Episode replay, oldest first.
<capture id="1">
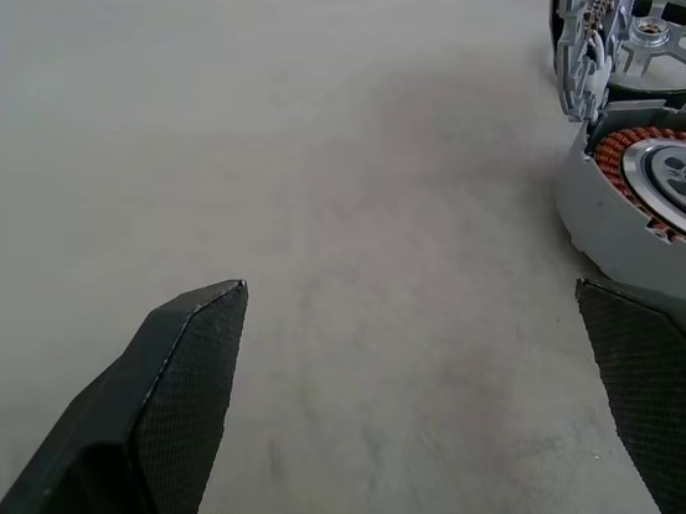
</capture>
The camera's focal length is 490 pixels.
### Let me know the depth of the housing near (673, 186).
13.3 cm

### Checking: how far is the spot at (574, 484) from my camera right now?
10.4 cm

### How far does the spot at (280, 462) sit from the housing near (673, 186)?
12.8 cm

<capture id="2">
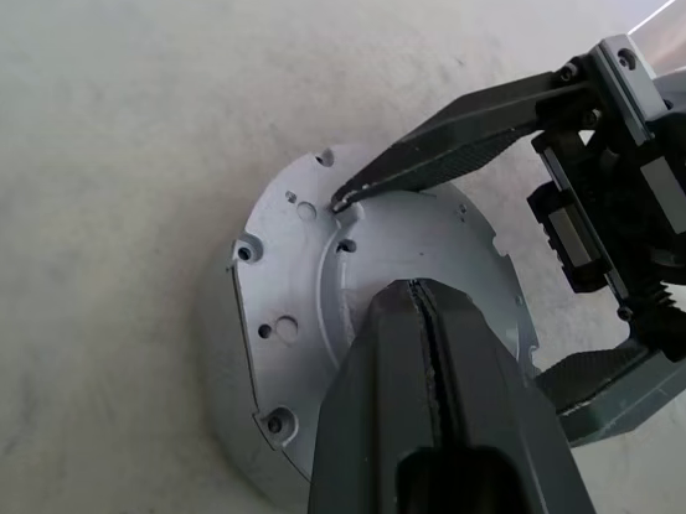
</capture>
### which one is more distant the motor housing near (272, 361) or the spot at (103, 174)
the spot at (103, 174)

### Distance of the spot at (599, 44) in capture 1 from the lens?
13.1 cm

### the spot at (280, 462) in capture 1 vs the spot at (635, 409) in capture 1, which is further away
the spot at (280, 462) in capture 1

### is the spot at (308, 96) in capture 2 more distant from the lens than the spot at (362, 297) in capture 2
yes

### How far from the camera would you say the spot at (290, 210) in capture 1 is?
15.5 cm

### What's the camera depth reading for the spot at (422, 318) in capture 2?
7.6 cm

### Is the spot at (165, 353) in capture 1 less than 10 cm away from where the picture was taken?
yes

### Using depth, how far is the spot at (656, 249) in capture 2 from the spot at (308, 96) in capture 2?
12.5 cm

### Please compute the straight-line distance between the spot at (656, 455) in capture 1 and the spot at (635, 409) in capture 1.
0.8 cm

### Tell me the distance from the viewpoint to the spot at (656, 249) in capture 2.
13.2 cm

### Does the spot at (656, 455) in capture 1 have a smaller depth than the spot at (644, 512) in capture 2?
yes

